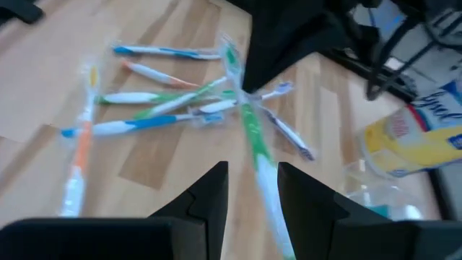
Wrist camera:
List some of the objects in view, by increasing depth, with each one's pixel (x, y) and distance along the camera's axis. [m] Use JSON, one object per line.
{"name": "orange white toothbrush", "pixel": [75, 186], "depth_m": 0.213}
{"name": "blue white toothbrush", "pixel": [108, 128], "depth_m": 0.254}
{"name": "orange white toothbrush", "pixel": [138, 68], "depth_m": 0.305}
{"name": "yellow canister", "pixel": [425, 133], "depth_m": 0.340}
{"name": "blue white toothbrush", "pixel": [304, 150], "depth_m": 0.360}
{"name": "blue white toothbrush", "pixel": [203, 53], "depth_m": 0.373}
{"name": "clear plastic cup", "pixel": [358, 175], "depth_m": 0.393}
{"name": "clear plastic cup", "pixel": [387, 200], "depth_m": 0.395}

